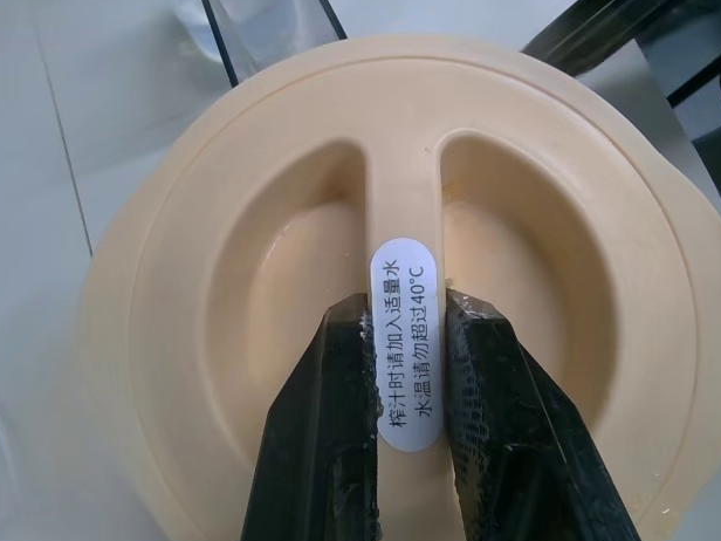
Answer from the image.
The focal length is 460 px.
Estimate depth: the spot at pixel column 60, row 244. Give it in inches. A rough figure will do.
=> 12 inches, roughly.
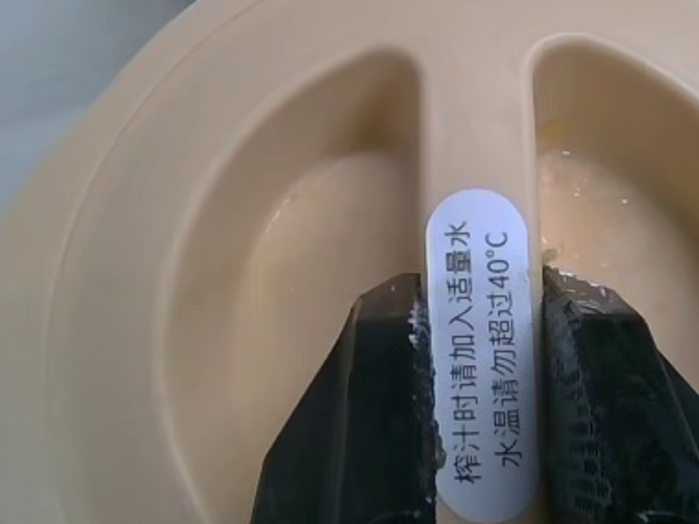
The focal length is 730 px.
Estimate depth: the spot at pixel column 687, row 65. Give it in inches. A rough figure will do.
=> 4 inches, roughly.
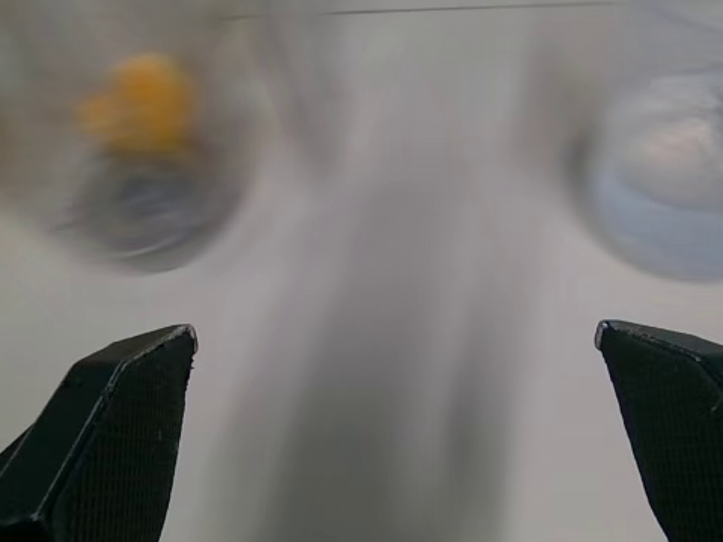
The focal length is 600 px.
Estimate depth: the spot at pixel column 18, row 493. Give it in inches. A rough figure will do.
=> 2 inches, roughly.
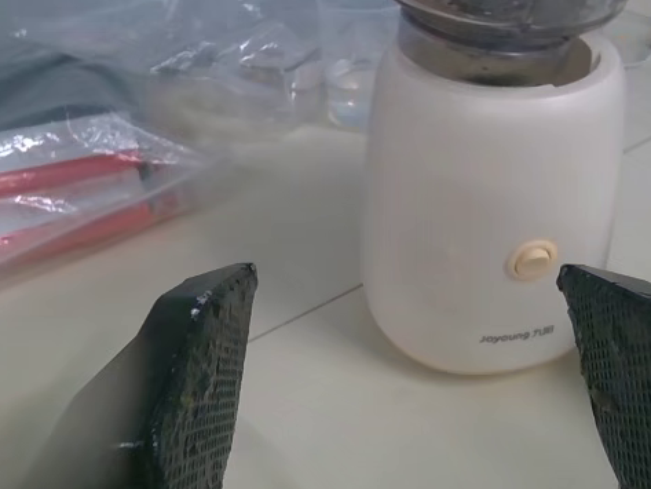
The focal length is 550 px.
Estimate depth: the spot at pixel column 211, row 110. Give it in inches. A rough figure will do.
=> 19 inches, roughly.
